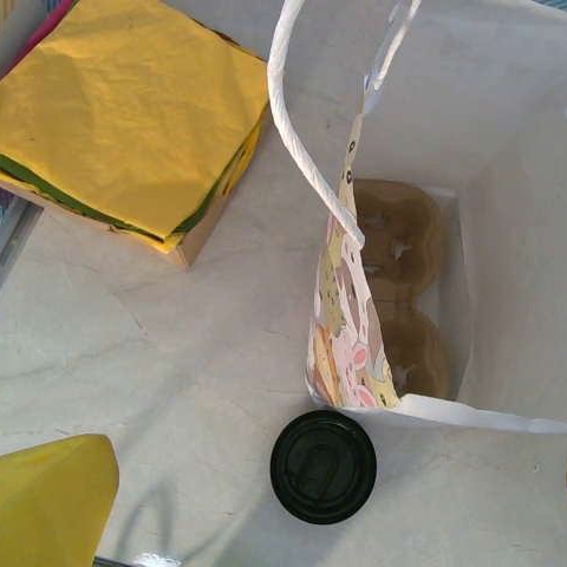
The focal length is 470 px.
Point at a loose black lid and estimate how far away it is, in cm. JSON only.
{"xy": [324, 464], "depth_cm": 39.5}
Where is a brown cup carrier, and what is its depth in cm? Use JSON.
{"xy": [399, 284], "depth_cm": 43.0}
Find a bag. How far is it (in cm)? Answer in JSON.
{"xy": [535, 235], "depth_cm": 31.9}
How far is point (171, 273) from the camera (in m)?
0.431
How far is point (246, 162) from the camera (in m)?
0.435
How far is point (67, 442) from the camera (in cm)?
8.4
